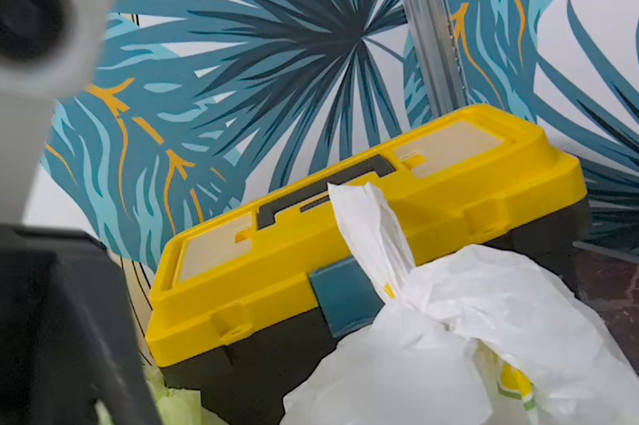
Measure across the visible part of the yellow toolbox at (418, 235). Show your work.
True size: about 34.2 cm
Opposite edges: (173, 386), (557, 150)
Size in pixels = sqrt((557 - 173)^2 + (386 - 150)^2) = 451 px
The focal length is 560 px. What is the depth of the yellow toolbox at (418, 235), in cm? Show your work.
Depth = focal length * true size / size in pixels = 560 * 34.2 / 451 = 42.5 cm
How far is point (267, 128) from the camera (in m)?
0.649
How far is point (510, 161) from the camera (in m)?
0.410
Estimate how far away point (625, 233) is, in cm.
57.1
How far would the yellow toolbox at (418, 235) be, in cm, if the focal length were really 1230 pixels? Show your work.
Depth = focal length * true size / size in pixels = 1230 * 34.2 / 451 = 93.3 cm
